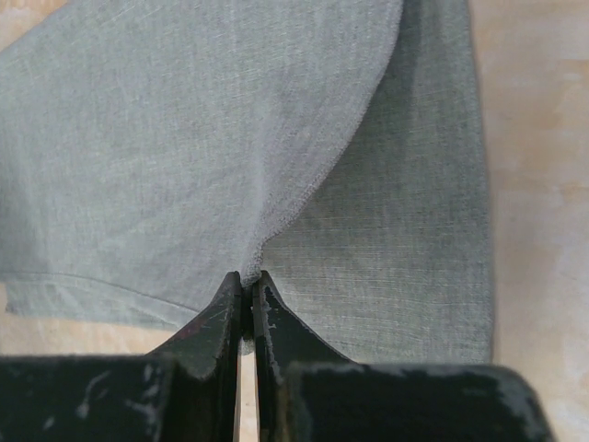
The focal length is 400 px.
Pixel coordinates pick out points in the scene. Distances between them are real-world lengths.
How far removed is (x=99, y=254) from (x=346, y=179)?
0.716ft

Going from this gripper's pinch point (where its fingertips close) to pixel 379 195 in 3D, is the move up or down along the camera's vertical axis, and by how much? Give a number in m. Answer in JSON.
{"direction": "up", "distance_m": 0.033}

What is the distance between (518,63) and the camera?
0.517 ft

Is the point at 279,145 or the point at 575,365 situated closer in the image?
the point at 575,365

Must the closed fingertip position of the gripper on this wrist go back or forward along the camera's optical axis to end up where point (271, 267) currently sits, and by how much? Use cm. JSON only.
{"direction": "forward", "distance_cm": 7.4}

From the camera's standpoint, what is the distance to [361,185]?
0.628 feet

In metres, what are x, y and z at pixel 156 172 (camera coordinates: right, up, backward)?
(-0.093, 0.033, -0.262)

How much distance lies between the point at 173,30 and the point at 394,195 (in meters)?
0.173

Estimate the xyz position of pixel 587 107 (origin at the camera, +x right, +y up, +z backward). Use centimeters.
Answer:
(10.3, 4.0, -14.9)

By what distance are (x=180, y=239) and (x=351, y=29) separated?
159 mm

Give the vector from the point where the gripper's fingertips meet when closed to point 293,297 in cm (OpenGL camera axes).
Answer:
(1.6, -2.0, -7.0)

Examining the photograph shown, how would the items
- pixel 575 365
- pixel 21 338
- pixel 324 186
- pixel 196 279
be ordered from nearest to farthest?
pixel 575 365, pixel 324 186, pixel 196 279, pixel 21 338

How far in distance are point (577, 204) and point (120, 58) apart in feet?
0.918

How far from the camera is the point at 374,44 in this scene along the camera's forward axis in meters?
0.180

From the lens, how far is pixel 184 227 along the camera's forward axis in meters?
0.254

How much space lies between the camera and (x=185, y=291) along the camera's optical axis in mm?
260

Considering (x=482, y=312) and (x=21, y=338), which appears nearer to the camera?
(x=482, y=312)

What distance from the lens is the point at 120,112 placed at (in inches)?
10.94

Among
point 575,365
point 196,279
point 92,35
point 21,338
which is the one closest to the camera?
point 575,365

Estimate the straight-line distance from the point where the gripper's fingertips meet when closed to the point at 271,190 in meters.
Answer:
0.070

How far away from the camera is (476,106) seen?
166 millimetres

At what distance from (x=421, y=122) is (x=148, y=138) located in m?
0.177

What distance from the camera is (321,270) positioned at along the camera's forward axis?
207 millimetres

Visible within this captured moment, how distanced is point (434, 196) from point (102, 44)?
0.846ft

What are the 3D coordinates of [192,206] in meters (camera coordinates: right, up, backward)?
(-0.065, 0.009, -0.249)

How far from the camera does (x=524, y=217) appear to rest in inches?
6.41
